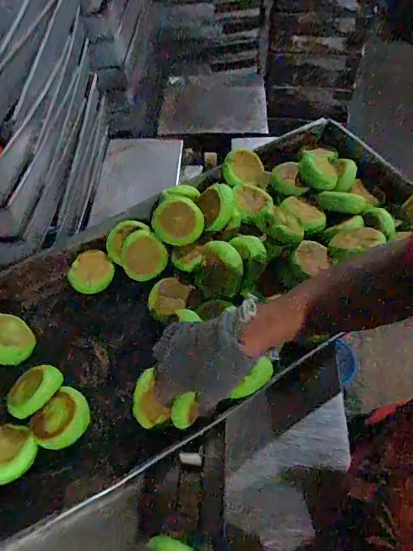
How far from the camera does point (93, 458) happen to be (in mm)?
567

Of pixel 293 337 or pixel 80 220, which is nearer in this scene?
pixel 293 337

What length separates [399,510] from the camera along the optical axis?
478mm

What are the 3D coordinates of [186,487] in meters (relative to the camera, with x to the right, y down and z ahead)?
(-0.025, 0.270, 0.522)

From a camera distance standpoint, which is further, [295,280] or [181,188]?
[181,188]

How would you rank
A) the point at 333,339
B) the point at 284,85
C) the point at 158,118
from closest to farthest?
the point at 333,339 < the point at 284,85 < the point at 158,118

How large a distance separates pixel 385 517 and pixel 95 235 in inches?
23.53

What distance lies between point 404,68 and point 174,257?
1.463ft

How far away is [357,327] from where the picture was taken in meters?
0.563

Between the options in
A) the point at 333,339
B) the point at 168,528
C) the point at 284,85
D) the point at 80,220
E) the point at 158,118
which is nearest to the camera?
the point at 168,528

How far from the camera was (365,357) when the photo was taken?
0.564m

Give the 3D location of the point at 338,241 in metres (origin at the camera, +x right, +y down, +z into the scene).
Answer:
(0.209, -0.053, 0.647)

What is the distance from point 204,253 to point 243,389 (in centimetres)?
21.1

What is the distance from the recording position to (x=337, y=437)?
1.821 feet

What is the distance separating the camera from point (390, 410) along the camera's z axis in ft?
1.775

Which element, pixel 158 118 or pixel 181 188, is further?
pixel 158 118

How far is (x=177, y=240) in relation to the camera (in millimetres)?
682

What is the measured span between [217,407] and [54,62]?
70.6 cm

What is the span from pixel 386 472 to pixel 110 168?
0.743 m

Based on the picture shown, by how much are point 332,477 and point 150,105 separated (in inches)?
38.49

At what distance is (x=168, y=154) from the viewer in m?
0.887

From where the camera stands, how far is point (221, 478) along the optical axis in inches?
20.85

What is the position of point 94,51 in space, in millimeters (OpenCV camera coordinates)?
(-281, -563, 1029)
